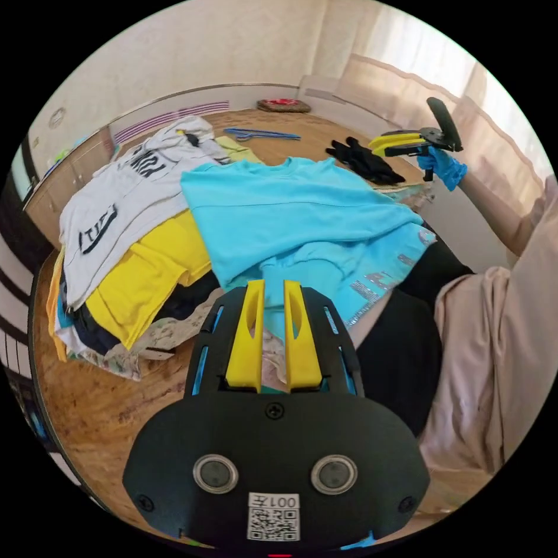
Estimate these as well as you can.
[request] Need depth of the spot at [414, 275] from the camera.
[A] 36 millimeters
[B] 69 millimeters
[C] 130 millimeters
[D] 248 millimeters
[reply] D
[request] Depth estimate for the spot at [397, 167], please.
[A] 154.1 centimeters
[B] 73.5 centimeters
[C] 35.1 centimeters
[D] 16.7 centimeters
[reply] B
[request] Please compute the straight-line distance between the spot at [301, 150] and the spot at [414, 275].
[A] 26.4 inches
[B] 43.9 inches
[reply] A
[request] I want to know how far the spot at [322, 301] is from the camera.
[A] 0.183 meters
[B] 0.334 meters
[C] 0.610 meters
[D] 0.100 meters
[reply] D
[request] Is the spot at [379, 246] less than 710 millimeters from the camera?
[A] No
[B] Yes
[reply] B
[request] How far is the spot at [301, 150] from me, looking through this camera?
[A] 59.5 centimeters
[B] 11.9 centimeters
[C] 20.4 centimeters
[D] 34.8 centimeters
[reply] A
